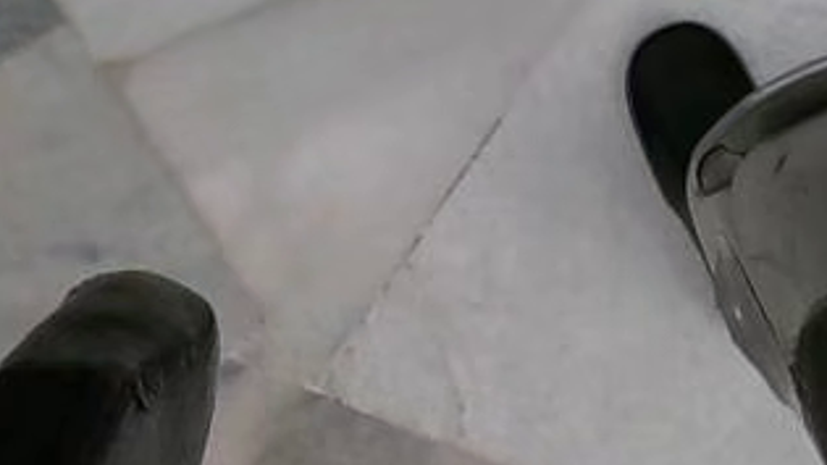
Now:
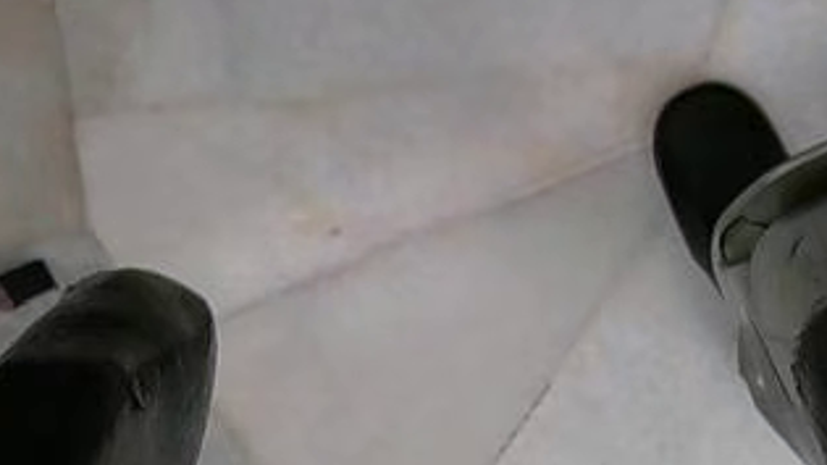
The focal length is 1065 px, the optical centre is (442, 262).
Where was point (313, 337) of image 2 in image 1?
[256, 69]
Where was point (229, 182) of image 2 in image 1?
out of view
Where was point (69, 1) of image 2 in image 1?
out of view
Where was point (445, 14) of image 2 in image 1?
out of view
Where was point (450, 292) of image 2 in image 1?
[400, 21]
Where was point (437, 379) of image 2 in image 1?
[383, 116]
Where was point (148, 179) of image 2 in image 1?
out of view
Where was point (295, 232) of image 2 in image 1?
out of view
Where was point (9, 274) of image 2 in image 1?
out of view
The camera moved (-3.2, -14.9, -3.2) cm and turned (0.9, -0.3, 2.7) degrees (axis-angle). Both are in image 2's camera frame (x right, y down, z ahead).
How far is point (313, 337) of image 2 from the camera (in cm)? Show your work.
In image 1: (256, 69)
Lens distortion: small
With the camera's turn undone = (256, 69) rotated by (-0.9, 0.3, -2.7) degrees = (254, 95)
Disparity in y = 95 - 337 = -242 px
Pixels from centre = 95 - 262 = -167 px
Depth = (focal length * move down - pixels from centre * move ahead) / disparity = (1065 * (-14.9) - (-167) * (-3.2)) / (-242) = (-15868.5 - 534.4) / (-242) = -16402.9 / (-242) = 67.8 cm
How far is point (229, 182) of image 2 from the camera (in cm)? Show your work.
In image 1: out of view, so can't triangulate
Depth by eye ~ 66.0 cm
